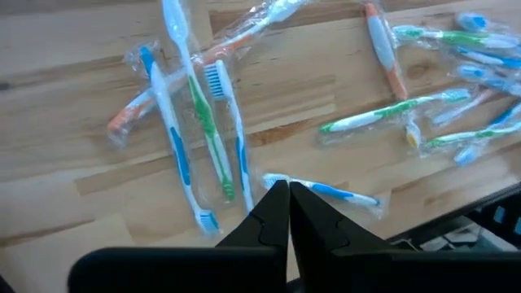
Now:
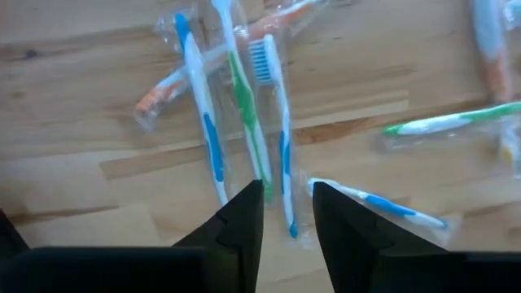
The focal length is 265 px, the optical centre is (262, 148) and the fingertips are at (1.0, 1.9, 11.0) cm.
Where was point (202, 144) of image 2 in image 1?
[170, 154]
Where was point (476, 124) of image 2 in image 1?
[387, 118]
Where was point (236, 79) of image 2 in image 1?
[196, 97]
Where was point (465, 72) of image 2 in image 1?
[373, 79]
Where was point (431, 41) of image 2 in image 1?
[345, 58]
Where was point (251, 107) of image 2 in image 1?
[210, 119]
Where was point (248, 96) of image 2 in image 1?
[207, 110]
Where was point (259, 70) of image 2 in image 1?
[214, 88]
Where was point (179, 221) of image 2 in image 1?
[154, 226]
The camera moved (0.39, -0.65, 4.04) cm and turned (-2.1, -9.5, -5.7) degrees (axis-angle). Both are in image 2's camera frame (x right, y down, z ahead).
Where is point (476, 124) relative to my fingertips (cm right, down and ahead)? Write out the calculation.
Match in image 1: (387, 118)
Lens distortion: small, but the parallax is too slight for a reliable depth
Depth by eye ≈ 23.7 cm
Right of the camera ≈ 19.5 cm
Down from the camera ≈ -2.1 cm
From the fingertips = (right, down, depth) − fingertips = (19.5, -2.1, 23.7) − (1.0, 1.9, 11.0) = (18.5, -4.0, 12.7) cm
Would the fingertips close on that exact spot? no
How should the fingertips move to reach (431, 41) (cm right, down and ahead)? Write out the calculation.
Match in image 1: (345, 58)
Lens distortion: small, but the parallax is too slight for a reliable depth
Depth by eye ≈ 19.6 cm
Right of the camera ≈ 12.7 cm
Down from the camera ≈ -8.0 cm
From the fingertips = (right, down, depth) − fingertips = (12.7, -8.0, 19.6) − (1.0, 1.9, 11.0) = (11.7, -9.9, 8.6) cm
Would the fingertips close on that exact spot? no
